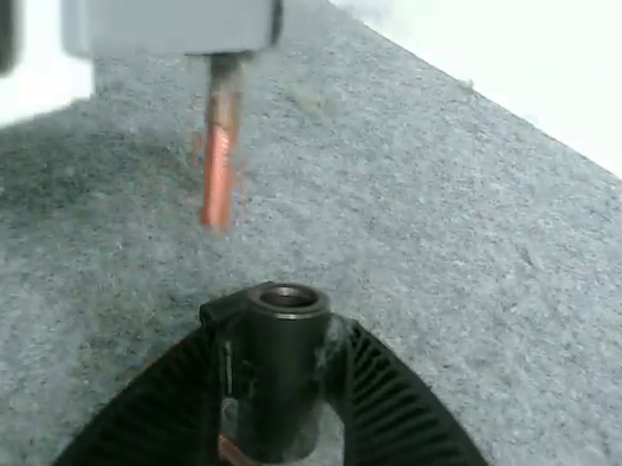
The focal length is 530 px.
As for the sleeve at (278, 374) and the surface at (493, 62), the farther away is the surface at (493, 62).
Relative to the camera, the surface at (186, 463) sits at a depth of 0.08 m.
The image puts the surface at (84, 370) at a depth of 0.20 m.
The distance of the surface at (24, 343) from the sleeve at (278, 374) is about 0.13 m.
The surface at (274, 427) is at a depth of 0.12 m.
